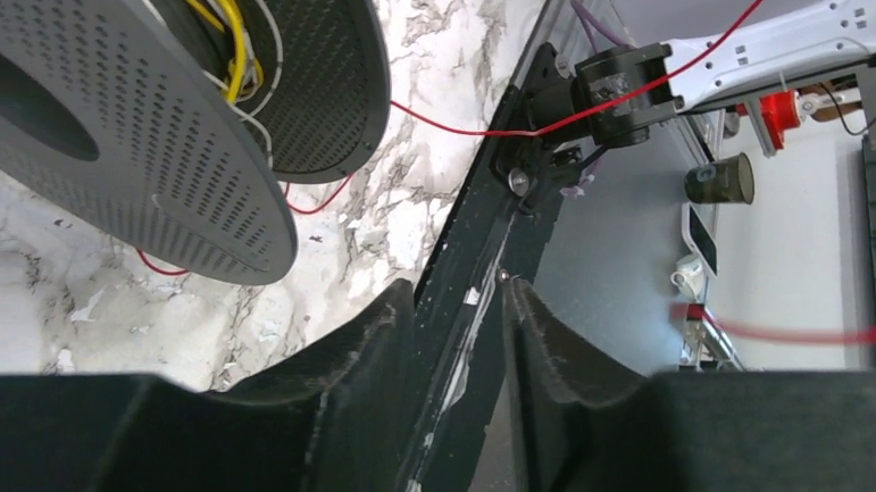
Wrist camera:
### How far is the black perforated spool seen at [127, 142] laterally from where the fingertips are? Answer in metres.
0.095 meters left

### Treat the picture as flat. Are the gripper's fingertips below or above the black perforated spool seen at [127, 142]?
below

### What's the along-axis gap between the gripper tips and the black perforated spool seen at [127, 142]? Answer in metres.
0.028 meters

